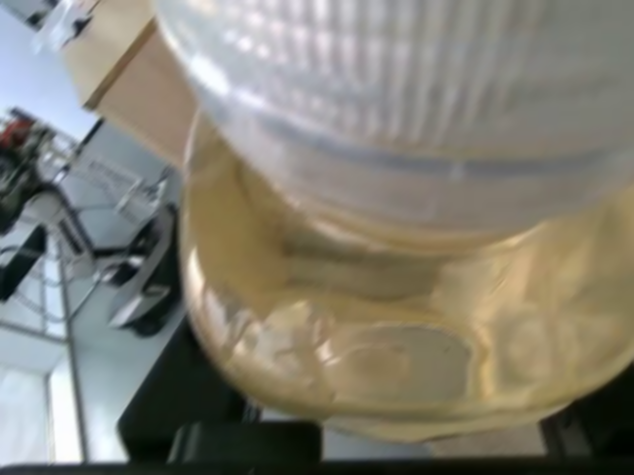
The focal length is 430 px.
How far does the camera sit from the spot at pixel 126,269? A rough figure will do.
approximately 208 centimeters
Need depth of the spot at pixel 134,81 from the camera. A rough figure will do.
approximately 83 centimeters
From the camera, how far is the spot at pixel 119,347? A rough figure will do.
approximately 218 centimeters
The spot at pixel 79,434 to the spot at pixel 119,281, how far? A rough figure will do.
approximately 69 centimeters
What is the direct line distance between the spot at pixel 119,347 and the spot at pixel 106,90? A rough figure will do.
approximately 170 centimeters
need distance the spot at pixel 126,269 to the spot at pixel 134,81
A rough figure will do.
approximately 144 centimeters
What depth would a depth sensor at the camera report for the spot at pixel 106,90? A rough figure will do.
approximately 80 centimeters
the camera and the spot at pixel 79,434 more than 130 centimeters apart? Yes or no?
yes
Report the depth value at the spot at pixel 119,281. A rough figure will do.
approximately 211 centimeters
